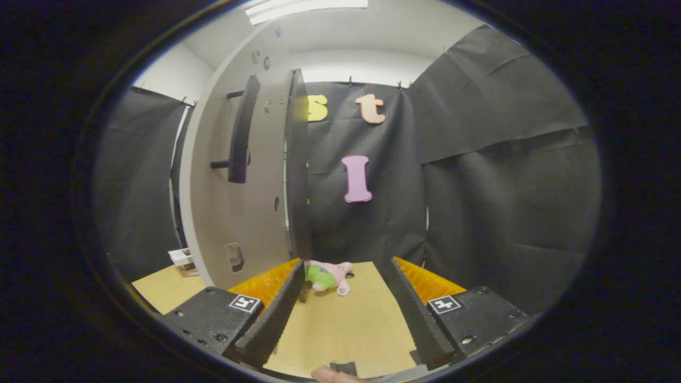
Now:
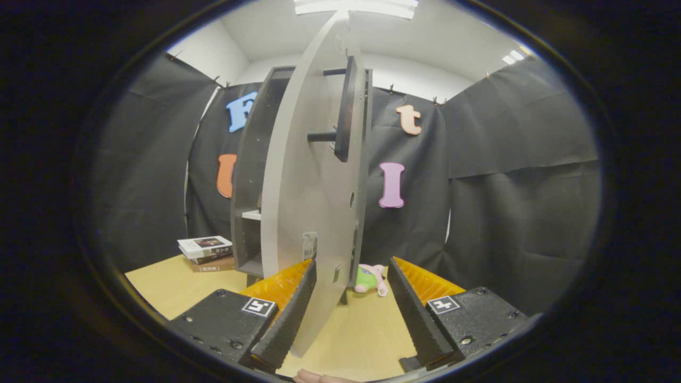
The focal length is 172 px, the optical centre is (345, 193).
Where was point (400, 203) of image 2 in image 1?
[367, 196]
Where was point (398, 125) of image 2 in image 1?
[359, 116]
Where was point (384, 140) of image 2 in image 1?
[345, 133]
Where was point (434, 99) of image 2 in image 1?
[398, 84]
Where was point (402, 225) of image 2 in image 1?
[375, 219]
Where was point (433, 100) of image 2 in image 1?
[398, 85]
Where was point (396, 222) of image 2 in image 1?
[366, 216]
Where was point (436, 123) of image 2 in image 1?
[402, 107]
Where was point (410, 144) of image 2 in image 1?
[375, 133]
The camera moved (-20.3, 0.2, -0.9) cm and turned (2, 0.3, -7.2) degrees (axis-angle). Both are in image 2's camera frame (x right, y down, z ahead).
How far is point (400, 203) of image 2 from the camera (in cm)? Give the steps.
In image 1: (367, 196)
Lens distortion: small
Without the rotation = (367, 196) rotated by (-2, -0.3, 7.2) degrees = (365, 205)
Parallax in x = 365 - 400 = -35 px
Pixels from centre = 365 - 345 = 20 px
Depth = (focal length × move right - pixels from centre × move ahead) / parallax = (172 × (-20.3) - 20 × (-0.9)) / (-35) = (-3491.6 - (-18)) / (-35) = -3473.6 / (-35) = 99.2 cm
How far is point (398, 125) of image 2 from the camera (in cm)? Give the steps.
In image 1: (359, 116)
Lens distortion: too large to triangulate
Depth by eye ≈ 100.5 cm
